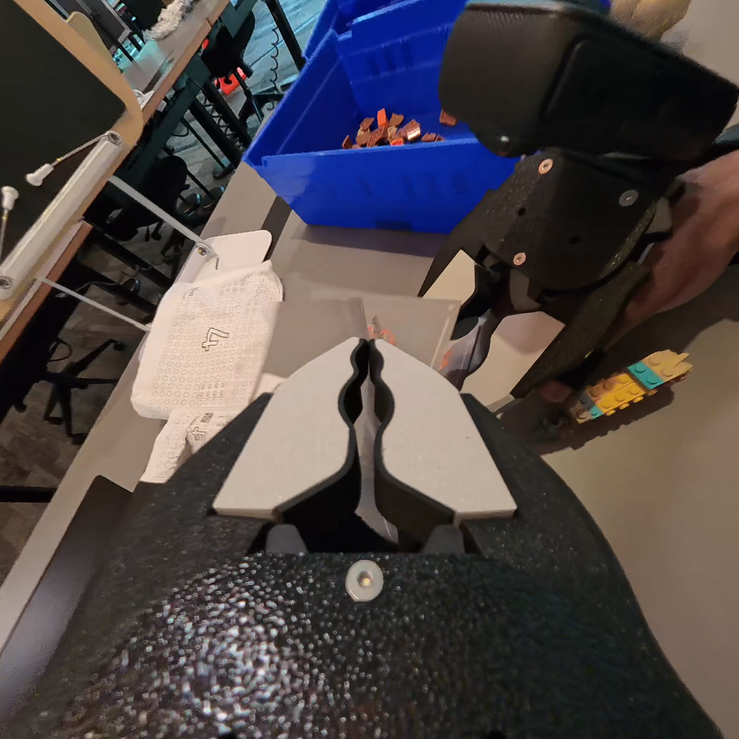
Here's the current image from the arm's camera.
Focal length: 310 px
For the grey table seen at (639,520) versus the blue bin seen at (380,192), closer to the camera is the grey table.
The image puts the spot at (355,325) at a depth of 17.2 cm.
Relative to the camera, the spot at (86,35) sits at a depth of 124.7 cm.
The spot at (585,60) sits 7.0 cm from the camera.
